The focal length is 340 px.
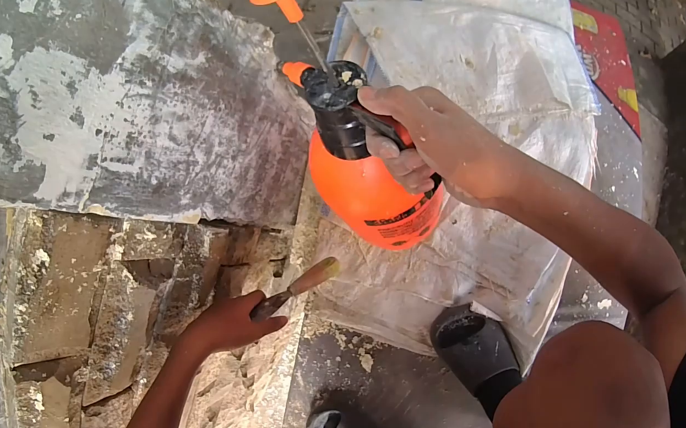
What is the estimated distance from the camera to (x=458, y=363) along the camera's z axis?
0.491m

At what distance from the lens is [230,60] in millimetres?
282

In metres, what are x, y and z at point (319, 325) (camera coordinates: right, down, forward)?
(-0.040, 0.198, 0.580)

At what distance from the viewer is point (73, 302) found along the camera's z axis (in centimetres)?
21.8

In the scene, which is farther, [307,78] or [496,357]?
[496,357]

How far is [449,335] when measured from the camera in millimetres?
510

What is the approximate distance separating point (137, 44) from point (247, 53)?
5.46 inches

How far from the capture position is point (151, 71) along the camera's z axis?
202 mm

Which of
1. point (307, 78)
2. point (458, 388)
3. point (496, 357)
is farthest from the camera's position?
point (458, 388)

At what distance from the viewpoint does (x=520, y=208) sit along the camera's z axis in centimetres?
23.6

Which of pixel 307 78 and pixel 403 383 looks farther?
pixel 403 383

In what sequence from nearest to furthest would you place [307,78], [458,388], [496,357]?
[307,78] → [496,357] → [458,388]

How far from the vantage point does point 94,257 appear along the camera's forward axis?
233 millimetres

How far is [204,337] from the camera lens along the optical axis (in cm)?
33.9

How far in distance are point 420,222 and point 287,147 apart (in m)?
0.223

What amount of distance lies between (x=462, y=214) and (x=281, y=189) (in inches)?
11.66

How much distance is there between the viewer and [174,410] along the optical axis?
0.285 metres

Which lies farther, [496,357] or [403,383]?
[403,383]

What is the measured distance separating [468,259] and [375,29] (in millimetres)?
416

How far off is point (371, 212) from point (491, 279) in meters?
0.296

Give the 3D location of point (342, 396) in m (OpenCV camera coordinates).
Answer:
(0.006, 0.335, 0.560)

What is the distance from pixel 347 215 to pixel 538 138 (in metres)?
0.363

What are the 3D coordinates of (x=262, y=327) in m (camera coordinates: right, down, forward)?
(-0.102, 0.147, 0.414)
